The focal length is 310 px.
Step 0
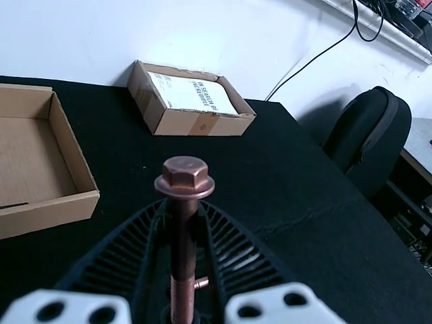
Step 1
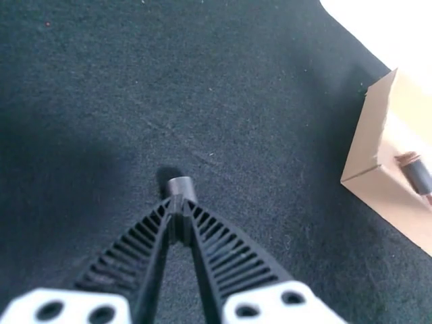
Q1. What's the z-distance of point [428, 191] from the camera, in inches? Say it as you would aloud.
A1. eleven inches

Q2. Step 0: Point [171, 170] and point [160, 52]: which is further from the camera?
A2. point [160, 52]

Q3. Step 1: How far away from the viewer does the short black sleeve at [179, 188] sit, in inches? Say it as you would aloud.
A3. seven inches

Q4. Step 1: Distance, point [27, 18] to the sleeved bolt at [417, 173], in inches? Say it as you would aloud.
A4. thirteen inches

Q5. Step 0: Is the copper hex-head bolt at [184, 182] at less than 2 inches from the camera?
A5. no

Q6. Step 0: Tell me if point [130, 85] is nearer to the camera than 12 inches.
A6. no

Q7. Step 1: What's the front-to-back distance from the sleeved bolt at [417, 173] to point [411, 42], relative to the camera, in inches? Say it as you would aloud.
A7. three inches

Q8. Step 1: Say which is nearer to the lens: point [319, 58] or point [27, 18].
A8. point [27, 18]

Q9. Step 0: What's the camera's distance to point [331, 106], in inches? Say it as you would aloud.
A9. thirty-seven inches

